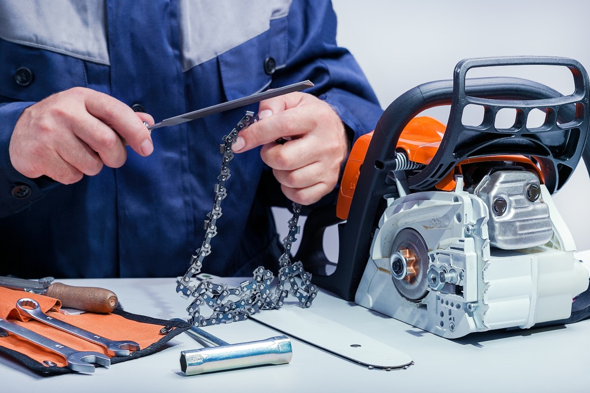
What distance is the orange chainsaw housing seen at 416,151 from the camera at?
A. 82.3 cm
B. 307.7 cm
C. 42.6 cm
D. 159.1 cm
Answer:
A. 82.3 cm
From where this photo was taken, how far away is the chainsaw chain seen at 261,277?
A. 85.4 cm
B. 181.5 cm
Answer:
A. 85.4 cm
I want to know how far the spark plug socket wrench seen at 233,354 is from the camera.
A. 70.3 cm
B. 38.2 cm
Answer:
A. 70.3 cm
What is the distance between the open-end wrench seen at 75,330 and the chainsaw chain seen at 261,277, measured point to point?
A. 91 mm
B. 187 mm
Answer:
B. 187 mm
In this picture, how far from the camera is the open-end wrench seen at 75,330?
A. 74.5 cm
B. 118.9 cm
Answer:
A. 74.5 cm
